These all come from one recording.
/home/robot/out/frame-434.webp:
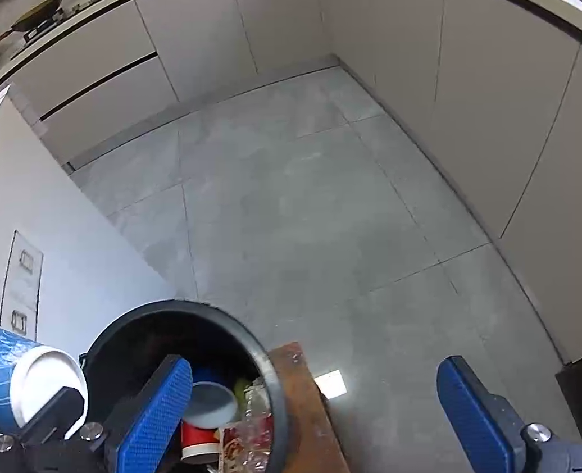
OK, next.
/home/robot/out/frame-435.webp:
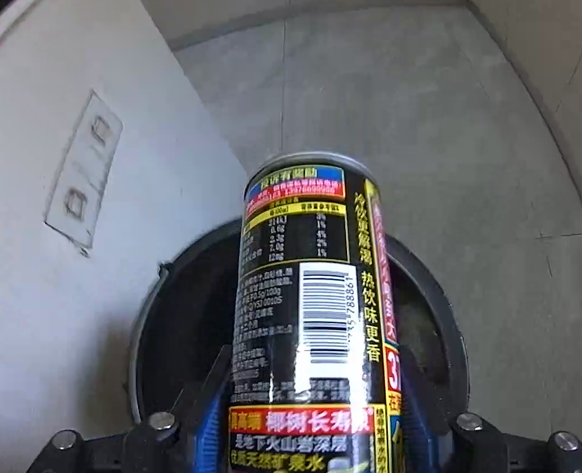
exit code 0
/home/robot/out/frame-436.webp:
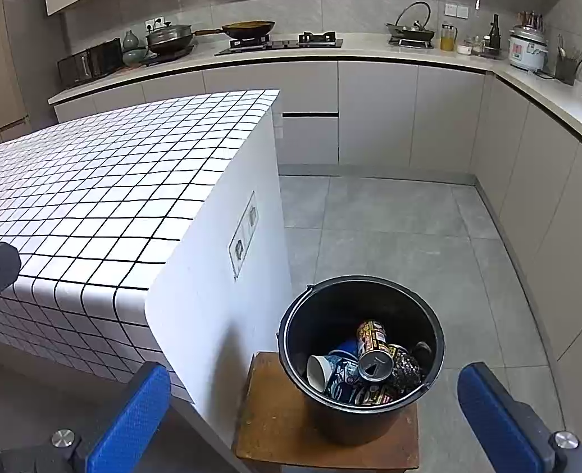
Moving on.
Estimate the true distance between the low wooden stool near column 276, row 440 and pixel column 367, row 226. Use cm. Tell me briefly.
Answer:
Roughly 134.7 cm.
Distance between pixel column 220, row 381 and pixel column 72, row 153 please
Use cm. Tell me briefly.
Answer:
~58.9 cm
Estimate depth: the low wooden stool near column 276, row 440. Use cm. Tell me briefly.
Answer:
The camera is 58.6 cm from the low wooden stool near column 276, row 440.
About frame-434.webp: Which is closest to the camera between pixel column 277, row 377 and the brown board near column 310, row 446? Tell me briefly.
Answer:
Pixel column 277, row 377 is closer to the camera.
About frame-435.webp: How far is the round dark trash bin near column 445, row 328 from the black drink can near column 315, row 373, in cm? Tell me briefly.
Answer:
It comes to 14.8 cm.
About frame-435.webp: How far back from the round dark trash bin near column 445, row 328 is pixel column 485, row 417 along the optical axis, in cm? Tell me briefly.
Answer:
About 49.2 cm.
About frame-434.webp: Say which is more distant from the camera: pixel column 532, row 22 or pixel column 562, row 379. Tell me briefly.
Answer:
Pixel column 562, row 379 is deeper.
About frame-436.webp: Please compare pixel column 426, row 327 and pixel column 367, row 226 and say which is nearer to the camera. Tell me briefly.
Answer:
Pixel column 426, row 327, by the look of it.
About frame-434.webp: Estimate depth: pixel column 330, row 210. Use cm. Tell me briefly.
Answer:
Its depth is about 123.3 cm.
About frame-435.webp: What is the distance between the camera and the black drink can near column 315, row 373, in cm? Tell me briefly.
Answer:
7.8 cm.
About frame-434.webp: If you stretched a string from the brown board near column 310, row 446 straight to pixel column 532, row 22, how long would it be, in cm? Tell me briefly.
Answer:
The distance is about 88.6 cm.
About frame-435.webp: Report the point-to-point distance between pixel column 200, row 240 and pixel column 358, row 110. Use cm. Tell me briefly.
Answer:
Looks like 105.9 cm.
